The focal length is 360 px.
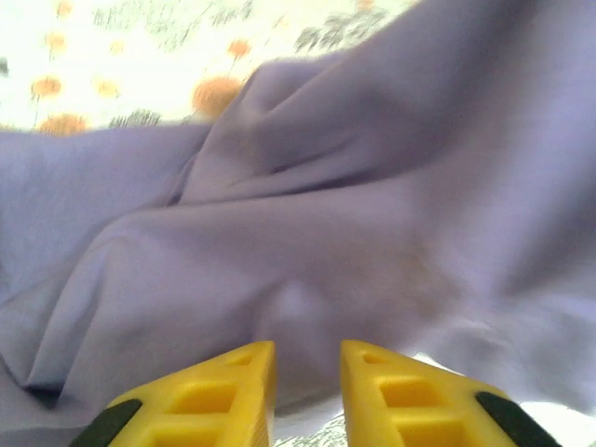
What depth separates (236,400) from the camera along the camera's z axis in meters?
0.07

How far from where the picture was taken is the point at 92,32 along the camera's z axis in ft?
0.88

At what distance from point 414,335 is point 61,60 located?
0.953 feet

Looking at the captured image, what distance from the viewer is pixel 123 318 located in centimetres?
14.2

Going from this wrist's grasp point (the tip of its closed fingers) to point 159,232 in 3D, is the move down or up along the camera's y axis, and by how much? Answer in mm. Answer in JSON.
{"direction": "up", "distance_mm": 31}

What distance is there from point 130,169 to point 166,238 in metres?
0.09

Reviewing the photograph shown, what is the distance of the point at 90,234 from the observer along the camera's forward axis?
0.639 ft

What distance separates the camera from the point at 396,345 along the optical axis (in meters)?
0.13

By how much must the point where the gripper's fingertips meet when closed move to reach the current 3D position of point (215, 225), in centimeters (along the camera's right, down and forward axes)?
(-3.8, -3.4, 5.8)

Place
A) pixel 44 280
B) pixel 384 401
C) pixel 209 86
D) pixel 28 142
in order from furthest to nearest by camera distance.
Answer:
pixel 209 86, pixel 28 142, pixel 44 280, pixel 384 401

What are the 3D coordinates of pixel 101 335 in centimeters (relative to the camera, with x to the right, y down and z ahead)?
(-7.8, 4.3, 14.0)

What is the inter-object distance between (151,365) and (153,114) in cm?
17.7

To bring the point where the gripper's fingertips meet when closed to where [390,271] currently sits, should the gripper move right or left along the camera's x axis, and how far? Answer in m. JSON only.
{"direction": "right", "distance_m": 0.030}

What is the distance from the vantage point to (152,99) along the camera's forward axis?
253mm

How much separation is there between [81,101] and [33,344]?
16.7 centimetres

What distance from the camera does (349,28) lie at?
31.7 centimetres

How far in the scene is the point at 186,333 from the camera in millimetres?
139

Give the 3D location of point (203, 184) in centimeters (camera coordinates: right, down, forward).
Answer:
(-4.9, -2.0, 18.1)

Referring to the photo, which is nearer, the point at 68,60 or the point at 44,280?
the point at 44,280

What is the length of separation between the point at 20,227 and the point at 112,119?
9.7 cm

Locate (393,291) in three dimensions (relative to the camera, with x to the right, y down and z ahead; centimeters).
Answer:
(3.3, 2.4, 12.9)

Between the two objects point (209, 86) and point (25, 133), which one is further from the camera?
point (209, 86)

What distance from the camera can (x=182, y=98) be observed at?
258 millimetres

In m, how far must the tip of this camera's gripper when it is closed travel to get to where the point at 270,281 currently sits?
0.05

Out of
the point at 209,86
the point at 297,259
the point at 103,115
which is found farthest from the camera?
the point at 209,86

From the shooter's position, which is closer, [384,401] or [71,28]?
[384,401]

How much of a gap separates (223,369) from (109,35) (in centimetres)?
29.0
